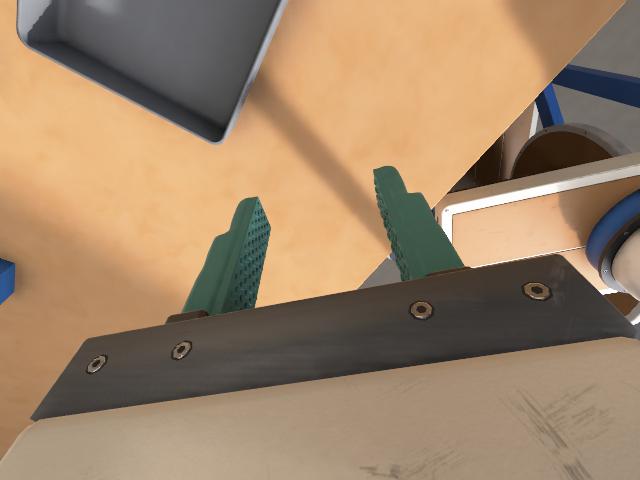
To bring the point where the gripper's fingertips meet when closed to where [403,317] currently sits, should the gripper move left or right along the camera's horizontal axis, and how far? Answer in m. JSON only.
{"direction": "right", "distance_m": 0.016}

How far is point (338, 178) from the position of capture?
35.7 centimetres

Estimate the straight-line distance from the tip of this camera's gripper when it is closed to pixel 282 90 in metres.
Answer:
0.199

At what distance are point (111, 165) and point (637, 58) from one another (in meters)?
1.581

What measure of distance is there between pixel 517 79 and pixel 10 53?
47.4 centimetres

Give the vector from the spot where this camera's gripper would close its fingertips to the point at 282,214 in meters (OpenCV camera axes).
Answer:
(-0.047, -0.012, 0.233)

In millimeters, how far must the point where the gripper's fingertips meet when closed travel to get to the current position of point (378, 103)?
206

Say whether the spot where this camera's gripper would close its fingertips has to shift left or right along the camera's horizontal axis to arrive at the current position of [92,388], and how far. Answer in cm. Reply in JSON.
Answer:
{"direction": "left", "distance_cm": 4.6}

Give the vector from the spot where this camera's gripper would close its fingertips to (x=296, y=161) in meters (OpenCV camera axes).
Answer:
(-0.026, -0.068, 0.192)

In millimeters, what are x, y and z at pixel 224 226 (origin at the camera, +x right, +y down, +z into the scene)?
(-122, -17, 393)

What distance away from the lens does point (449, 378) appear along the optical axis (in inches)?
1.85

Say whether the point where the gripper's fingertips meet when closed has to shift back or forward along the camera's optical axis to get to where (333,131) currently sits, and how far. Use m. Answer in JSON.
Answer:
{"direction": "forward", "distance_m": 0.174}

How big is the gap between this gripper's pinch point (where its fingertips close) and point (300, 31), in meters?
0.206

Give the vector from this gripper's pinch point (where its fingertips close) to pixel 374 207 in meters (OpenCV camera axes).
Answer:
(0.068, -0.021, 0.230)

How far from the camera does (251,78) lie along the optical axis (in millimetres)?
250

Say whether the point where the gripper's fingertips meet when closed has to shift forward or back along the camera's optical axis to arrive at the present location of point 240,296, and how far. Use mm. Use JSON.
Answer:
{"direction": "back", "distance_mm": 45}

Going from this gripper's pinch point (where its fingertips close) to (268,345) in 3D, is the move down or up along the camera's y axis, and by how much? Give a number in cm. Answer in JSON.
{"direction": "down", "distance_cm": 4.1}

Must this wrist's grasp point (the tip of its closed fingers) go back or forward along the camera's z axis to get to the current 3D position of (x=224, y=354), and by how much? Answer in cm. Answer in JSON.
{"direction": "back", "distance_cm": 9.0}

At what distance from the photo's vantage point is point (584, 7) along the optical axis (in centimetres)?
26.7

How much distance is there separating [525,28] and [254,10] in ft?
0.787
